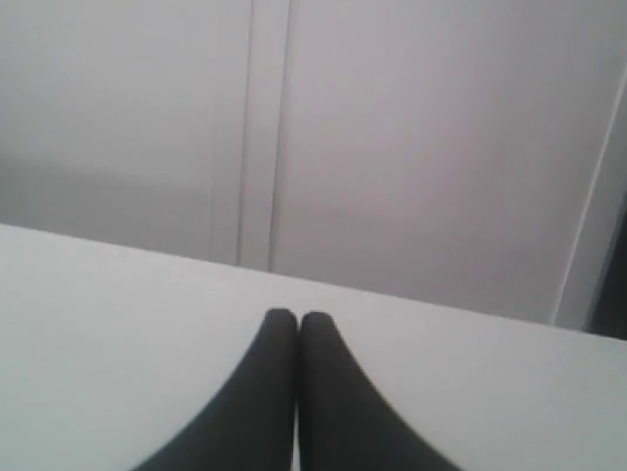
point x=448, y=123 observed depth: 1003 mm
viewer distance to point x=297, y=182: 1099 mm
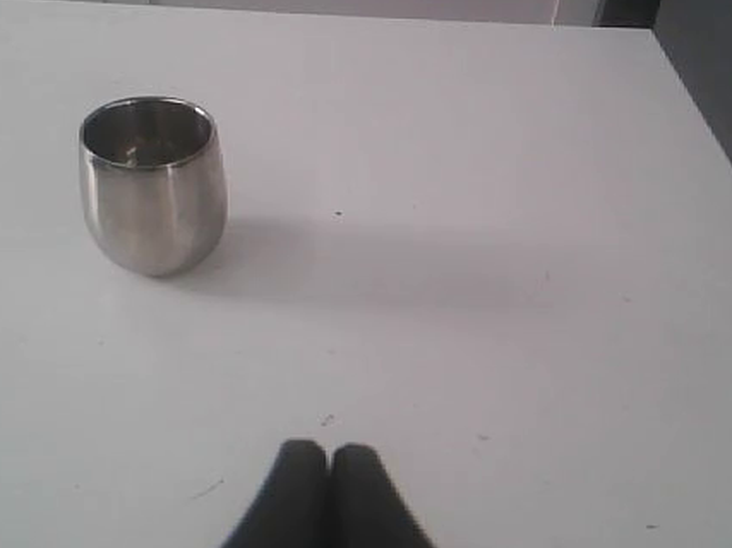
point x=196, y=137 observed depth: 451 mm
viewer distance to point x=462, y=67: 661 mm
